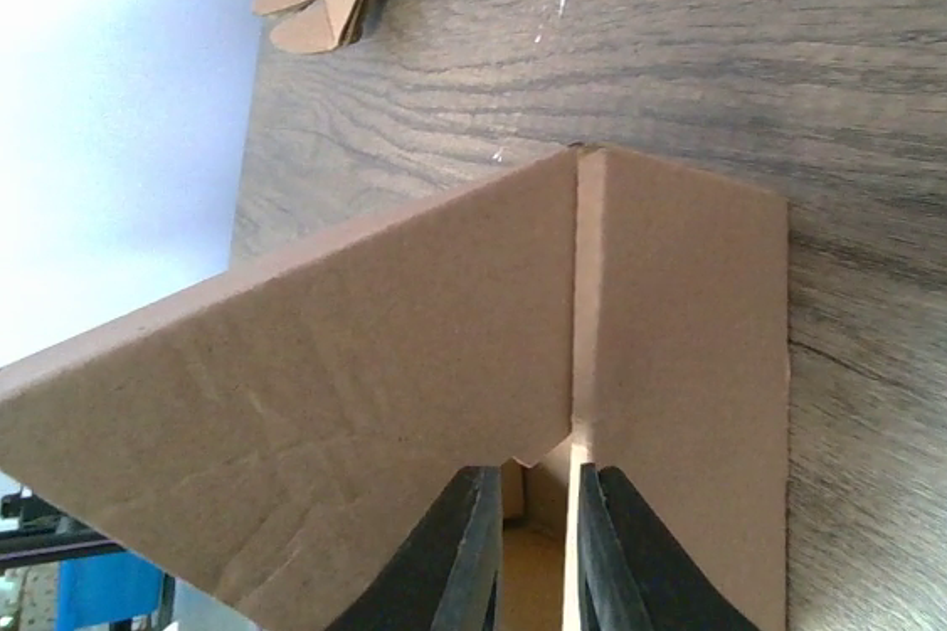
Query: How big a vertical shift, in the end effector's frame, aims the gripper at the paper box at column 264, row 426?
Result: On the wrist cam picture, the paper box at column 264, row 426 is away from where the fingers aim, vertically, by 0.6 in up.
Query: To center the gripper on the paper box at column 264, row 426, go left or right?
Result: Measured against the claw, the paper box at column 264, row 426 lies left.
